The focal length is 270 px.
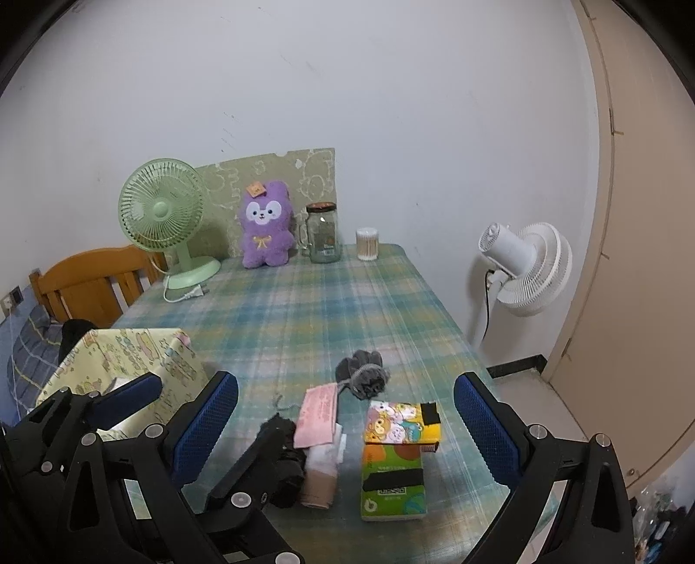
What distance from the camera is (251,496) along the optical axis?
2.70 inches

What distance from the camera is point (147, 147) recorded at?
1.709 ft

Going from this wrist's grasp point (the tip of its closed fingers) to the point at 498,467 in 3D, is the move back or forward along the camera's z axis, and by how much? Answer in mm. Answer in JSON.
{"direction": "back", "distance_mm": 65}

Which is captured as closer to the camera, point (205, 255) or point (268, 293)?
point (268, 293)

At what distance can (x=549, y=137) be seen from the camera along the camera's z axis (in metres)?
0.58

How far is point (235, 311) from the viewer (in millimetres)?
470

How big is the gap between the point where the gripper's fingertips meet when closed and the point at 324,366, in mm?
220

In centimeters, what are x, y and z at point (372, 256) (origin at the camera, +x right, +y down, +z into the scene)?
(6.4, -10.3, 63.9)

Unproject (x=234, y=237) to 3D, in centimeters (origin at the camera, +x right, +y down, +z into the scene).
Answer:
(-31.5, -17.3, 70.1)

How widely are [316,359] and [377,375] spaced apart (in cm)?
10.6

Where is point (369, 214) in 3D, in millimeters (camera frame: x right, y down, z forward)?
(67, -230, 706)

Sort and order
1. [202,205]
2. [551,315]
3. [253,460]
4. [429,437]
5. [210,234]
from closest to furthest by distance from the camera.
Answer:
[253,460], [429,437], [202,205], [210,234], [551,315]

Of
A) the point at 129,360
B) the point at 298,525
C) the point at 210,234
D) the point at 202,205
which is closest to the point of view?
the point at 298,525

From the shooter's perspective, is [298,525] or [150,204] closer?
[298,525]

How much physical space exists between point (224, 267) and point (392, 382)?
555 millimetres

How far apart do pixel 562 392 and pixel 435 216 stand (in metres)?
1.09

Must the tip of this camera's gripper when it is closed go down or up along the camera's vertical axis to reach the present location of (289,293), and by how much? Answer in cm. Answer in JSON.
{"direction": "up", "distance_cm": 4.8}

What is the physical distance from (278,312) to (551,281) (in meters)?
0.63

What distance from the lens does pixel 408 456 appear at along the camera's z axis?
0.659ft

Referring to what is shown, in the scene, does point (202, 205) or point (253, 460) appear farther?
point (202, 205)

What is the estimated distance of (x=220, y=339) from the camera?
0.40 meters

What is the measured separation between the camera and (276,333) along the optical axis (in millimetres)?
407

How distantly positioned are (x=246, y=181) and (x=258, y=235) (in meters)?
0.17

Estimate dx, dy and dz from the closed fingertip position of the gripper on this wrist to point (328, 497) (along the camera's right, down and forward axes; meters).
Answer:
(-0.015, 0.129, 0.048)

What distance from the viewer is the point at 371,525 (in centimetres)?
16.3

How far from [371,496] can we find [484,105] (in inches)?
35.51

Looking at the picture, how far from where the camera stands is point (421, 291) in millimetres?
498
